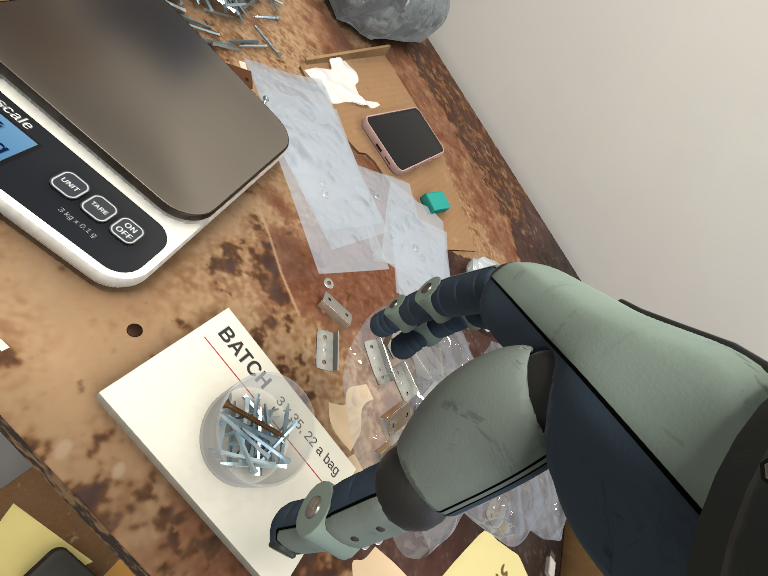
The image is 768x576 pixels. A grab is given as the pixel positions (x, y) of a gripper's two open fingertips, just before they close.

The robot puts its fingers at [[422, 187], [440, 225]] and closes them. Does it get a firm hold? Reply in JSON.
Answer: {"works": true}

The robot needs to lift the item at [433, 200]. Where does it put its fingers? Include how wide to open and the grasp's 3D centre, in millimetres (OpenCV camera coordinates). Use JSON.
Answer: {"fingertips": [[422, 189], [439, 223]], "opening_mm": 45, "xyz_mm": [56, -97, 473]}

